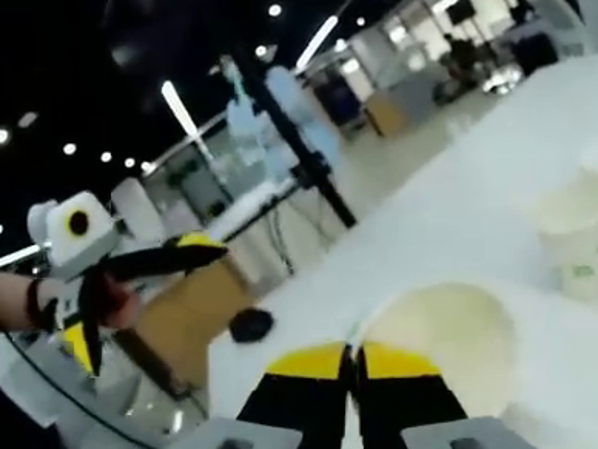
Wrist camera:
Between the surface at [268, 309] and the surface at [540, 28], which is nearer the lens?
The surface at [268, 309], it seems.
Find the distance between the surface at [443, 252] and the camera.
I'd estimate 0.379 metres.
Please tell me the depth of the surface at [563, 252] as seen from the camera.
About 0.167 metres from the camera.
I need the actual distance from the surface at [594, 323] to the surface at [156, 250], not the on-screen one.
Looks like 0.365 metres.
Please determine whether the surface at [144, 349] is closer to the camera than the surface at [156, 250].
No
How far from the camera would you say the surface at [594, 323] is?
The camera is 0.156 metres from the surface at [594, 323].
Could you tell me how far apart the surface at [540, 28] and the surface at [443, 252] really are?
It's about 4.183 metres.
